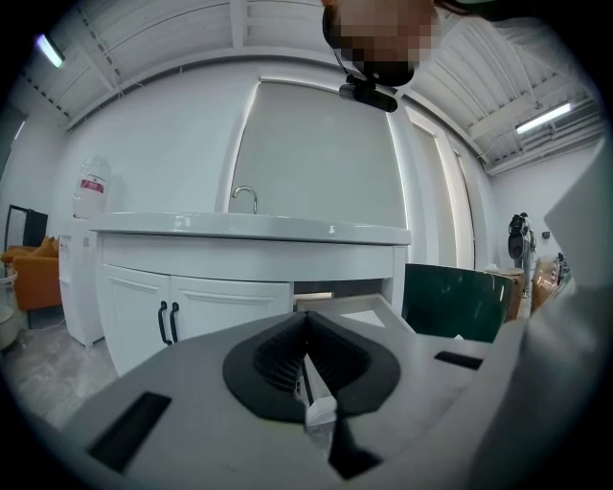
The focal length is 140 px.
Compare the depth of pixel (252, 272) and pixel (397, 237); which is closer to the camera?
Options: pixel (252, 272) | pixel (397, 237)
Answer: pixel (252, 272)
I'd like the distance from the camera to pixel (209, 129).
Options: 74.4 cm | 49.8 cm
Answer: 74.4 cm
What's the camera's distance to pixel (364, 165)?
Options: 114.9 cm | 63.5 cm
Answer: 114.9 cm
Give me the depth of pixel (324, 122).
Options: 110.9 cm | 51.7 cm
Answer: 110.9 cm
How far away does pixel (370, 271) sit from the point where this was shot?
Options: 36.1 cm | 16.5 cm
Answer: 36.1 cm
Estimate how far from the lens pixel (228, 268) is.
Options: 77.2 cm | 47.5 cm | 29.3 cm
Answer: 29.3 cm
